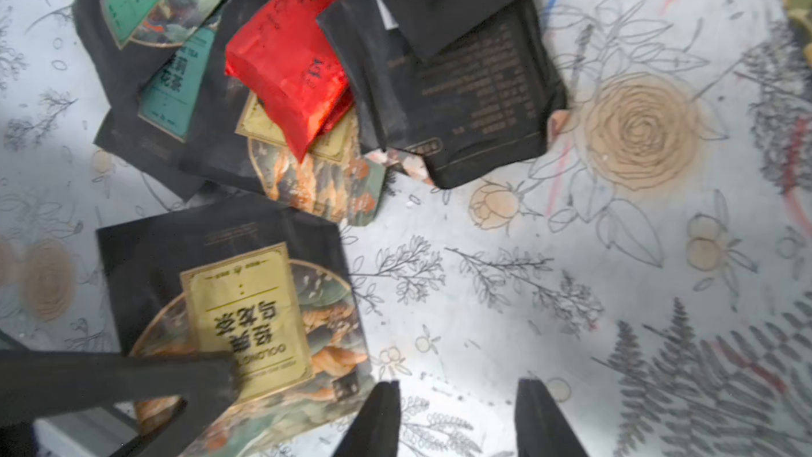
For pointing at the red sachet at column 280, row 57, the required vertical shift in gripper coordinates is up.
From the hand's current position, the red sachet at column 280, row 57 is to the left.
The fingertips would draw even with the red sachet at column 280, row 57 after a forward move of 86mm.
